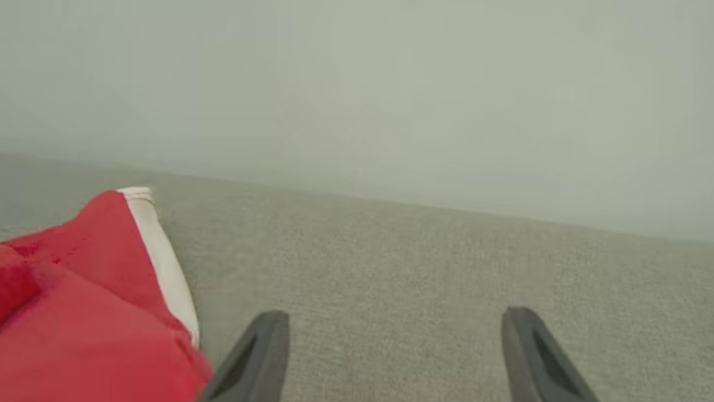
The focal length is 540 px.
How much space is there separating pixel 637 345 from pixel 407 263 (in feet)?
0.416

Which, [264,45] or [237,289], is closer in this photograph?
[237,289]

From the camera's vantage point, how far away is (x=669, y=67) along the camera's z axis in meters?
0.421

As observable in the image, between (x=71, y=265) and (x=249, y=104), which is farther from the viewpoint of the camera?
(x=249, y=104)

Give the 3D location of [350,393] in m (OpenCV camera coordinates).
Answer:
(-0.003, 0.078, 0.211)

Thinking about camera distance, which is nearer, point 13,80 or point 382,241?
point 382,241

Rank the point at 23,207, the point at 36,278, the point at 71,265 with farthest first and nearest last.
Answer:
the point at 23,207
the point at 71,265
the point at 36,278

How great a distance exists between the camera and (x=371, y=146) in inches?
20.58

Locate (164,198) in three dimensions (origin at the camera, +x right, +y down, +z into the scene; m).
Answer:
(-0.128, 0.000, 0.383)

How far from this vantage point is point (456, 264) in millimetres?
297

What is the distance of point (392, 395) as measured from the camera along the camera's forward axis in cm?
20.9

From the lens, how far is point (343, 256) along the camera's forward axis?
1.006 feet

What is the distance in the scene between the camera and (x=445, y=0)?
17.93 inches

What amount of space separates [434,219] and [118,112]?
0.384 metres

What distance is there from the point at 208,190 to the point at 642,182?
0.358m

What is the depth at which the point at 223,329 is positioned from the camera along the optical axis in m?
0.254

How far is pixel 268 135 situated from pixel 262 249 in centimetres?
25.2

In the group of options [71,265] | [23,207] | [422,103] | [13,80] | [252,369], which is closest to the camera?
[252,369]

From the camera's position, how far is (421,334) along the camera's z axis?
0.242 meters

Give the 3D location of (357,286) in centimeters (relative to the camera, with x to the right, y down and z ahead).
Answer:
(0.1, 4.4, 27.8)

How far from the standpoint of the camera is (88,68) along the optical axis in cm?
57.7

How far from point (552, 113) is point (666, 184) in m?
0.119

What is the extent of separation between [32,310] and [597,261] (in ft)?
0.931
